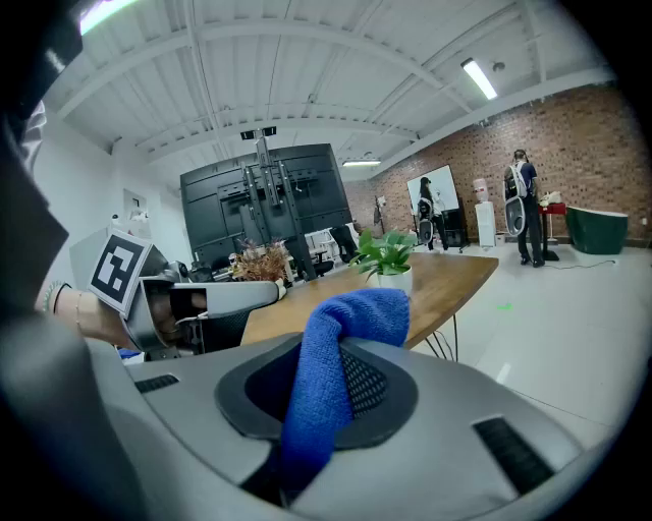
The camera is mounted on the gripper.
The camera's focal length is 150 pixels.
Q: How far back from the lens is the surface at (209, 251)? Answer in cm. Return JSON.
A: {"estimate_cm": 88.6}
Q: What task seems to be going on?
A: A gripper seems to be handling a cloth near a wooden table.
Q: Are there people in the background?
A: Yes, there are two.
Q: For this image, determine the depth of the surface at (412, 126). Answer in cm. Return JSON.
A: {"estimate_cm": 254.5}
Q: Looking at this photo, is the surface at (400, 313) farther from the camera than the surface at (324, 126)? Return JSON.
A: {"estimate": false}
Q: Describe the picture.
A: A fisheye view shows a gripper with a cloth in front of a wooden table with plants on it, in a large room with a brick wall, a big black screen stand and two people in the background.
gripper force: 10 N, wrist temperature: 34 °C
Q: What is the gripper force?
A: The gripper force is 10 N.
Q: What's the depth to the spot at (393, 281)? Answer in cm. Return JSON.
A: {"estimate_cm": 37.2}
